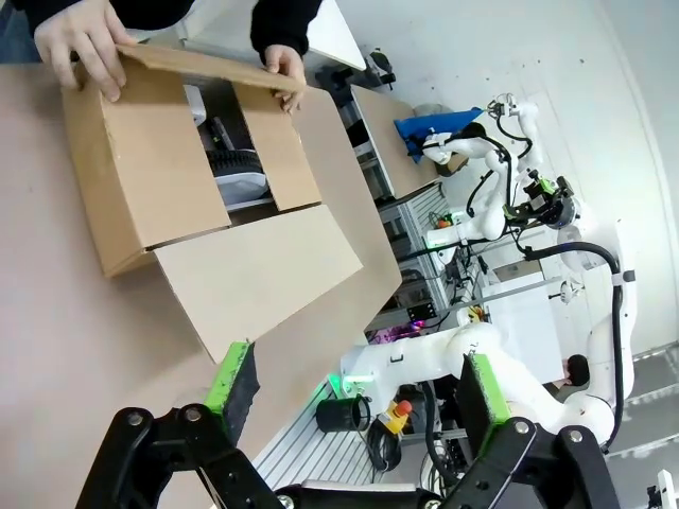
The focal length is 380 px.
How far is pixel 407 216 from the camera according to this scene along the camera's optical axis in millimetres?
1796

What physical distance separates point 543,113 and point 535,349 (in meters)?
1.861

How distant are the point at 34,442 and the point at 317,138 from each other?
0.835m

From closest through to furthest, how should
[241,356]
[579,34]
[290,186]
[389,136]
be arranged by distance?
1. [241,356]
2. [290,186]
3. [389,136]
4. [579,34]

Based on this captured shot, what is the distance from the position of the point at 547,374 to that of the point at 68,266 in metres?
2.086

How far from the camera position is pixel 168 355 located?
1.396 feet

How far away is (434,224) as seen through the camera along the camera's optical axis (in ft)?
6.755

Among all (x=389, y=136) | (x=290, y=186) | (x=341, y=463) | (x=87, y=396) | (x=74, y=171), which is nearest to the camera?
(x=87, y=396)

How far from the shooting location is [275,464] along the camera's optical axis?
67.3cm

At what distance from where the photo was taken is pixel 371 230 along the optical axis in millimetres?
1005

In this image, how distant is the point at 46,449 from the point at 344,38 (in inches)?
60.43

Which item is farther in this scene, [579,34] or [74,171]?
[579,34]

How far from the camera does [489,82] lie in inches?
104.95

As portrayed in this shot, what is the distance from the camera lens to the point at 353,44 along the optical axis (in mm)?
1404

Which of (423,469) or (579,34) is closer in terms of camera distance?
(423,469)

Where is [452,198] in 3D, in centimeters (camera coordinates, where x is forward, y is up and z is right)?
(280.4, 46.3, 85.5)

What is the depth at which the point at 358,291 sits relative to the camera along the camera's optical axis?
85.7 cm

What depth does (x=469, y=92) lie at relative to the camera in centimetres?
276.2

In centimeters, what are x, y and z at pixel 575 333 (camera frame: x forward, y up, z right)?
(293.1, -65.2, 209.6)

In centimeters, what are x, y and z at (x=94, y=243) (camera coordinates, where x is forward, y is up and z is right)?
(38.0, 1.9, -28.0)

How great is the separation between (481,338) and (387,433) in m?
0.415

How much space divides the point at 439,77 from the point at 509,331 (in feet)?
6.823
